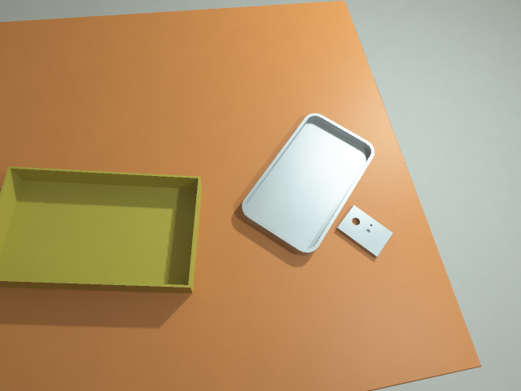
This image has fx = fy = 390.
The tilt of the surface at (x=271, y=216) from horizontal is 0 deg.
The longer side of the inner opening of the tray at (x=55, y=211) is 391 mm.
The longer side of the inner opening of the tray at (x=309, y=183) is 320 mm.
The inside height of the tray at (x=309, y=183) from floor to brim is 18 mm.
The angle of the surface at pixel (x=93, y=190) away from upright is 90 deg.
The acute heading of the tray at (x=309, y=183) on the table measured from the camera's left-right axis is 57 deg.
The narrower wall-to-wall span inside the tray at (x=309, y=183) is 178 mm.
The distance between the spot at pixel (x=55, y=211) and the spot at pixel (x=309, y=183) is 568 mm.
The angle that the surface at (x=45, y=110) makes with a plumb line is 90 deg.
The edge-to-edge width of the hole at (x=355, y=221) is 19 mm.
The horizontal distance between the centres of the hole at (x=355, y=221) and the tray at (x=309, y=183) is 142 mm.
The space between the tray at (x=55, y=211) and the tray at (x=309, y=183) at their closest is 93 mm.
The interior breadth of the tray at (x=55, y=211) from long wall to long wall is 229 mm.
